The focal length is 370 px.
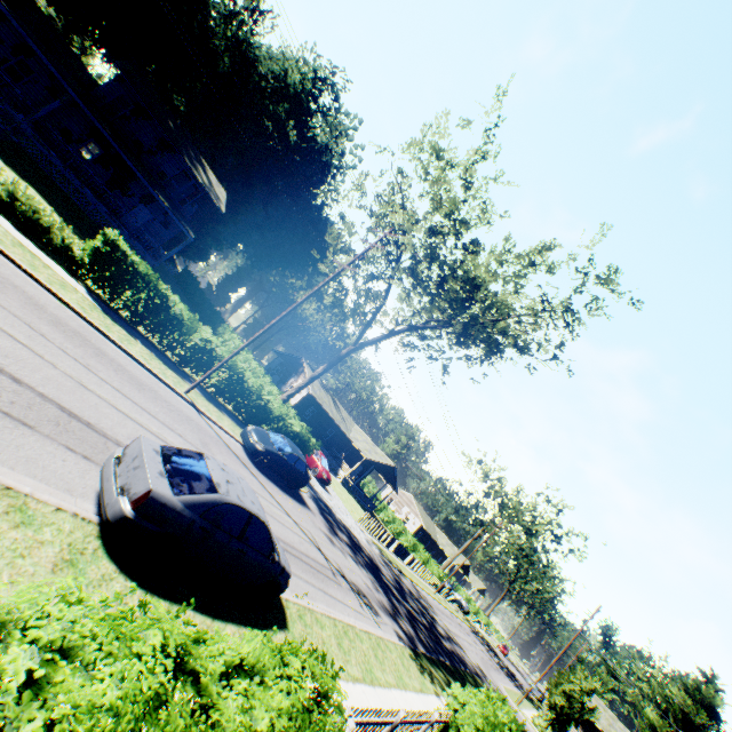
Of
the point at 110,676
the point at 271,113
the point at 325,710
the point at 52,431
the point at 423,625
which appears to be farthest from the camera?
the point at 271,113

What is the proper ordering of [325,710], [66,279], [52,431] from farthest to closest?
[66,279] → [52,431] → [325,710]

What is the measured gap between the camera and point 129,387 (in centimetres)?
1109

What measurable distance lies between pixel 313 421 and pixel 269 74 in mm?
49586

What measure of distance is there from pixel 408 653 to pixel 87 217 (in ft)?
117

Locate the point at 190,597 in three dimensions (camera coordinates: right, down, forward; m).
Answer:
(-3.03, 4.00, 6.32)

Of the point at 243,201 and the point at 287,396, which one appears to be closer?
the point at 287,396

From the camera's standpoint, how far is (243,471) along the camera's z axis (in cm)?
1458

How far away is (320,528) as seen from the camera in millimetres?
18703

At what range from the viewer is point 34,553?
177 inches

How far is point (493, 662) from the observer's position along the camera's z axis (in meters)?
44.0

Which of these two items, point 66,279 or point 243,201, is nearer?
point 66,279

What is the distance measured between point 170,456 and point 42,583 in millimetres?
4495

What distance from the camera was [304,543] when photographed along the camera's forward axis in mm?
14555

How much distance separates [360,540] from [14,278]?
24297mm

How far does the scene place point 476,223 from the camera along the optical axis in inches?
778

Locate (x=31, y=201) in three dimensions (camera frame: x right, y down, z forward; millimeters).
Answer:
(-11754, -5767, 12859)

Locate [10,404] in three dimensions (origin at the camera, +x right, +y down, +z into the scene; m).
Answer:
(-6.03, 0.65, 6.21)

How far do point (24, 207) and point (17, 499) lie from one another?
41.9ft

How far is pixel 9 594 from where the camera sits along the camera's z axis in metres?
3.92

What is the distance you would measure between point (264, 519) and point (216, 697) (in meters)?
4.52

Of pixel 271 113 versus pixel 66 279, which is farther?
pixel 271 113

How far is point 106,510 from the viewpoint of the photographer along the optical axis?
5605 mm
